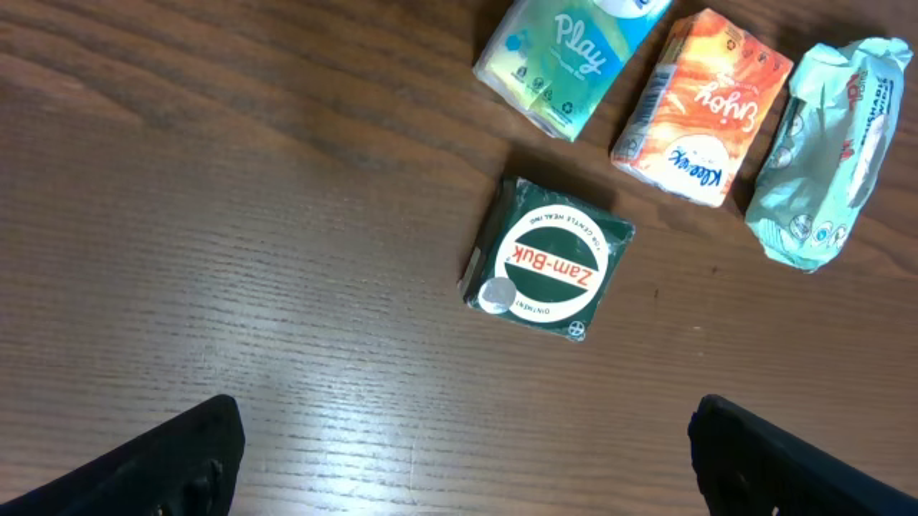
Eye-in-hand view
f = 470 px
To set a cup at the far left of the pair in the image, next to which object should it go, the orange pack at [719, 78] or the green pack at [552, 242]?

The green pack

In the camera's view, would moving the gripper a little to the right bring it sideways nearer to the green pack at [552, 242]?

Yes

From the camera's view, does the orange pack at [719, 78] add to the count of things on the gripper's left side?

No

